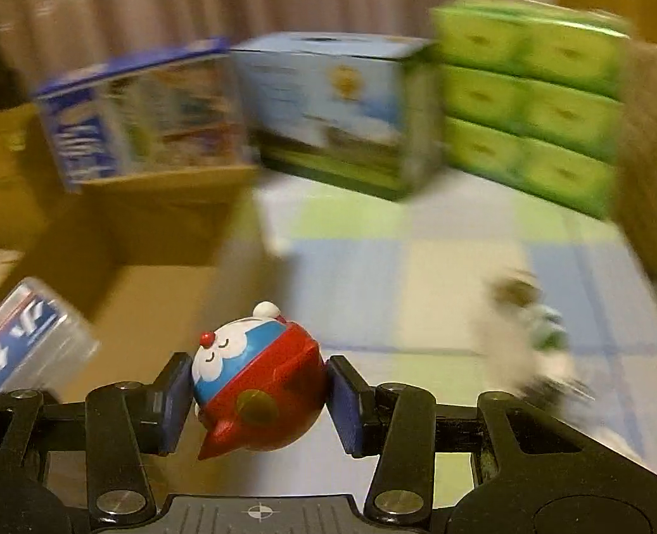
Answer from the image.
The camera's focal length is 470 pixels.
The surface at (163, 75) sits 56 centimeters from the camera.
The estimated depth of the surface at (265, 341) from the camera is 13 centimeters.
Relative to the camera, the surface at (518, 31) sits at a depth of 51 centimeters.
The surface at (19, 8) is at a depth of 142 centimeters.
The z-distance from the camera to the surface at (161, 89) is 57 centimeters.
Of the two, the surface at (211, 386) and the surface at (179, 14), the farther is the surface at (179, 14).
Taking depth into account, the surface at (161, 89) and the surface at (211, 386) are 56 centimeters apart.
